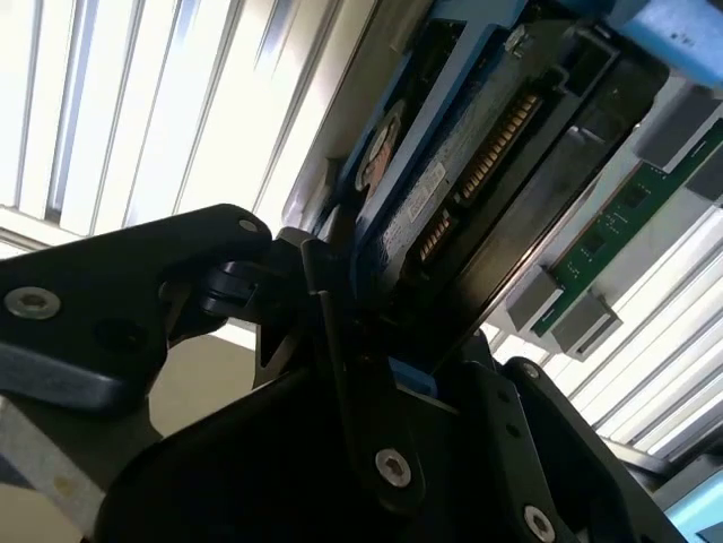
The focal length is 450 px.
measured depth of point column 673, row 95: 0.213 m
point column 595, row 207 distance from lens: 0.242 m
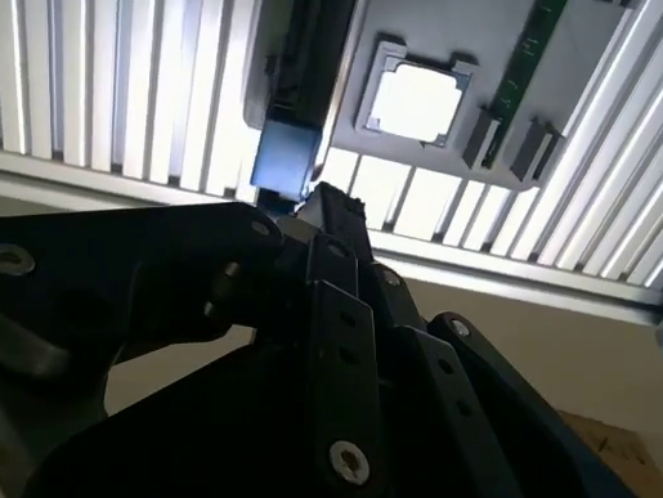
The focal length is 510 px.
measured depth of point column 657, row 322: 0.438 m
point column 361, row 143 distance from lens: 0.336 m
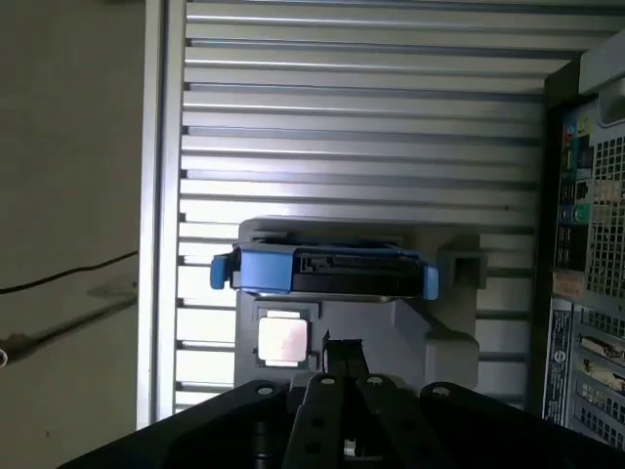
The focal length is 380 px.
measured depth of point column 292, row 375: 0.338 m
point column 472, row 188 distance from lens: 0.345 m
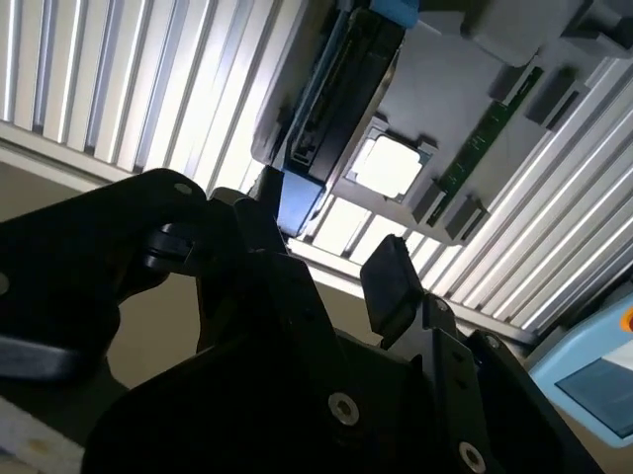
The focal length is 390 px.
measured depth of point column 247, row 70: 0.289 m
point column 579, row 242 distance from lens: 0.371 m
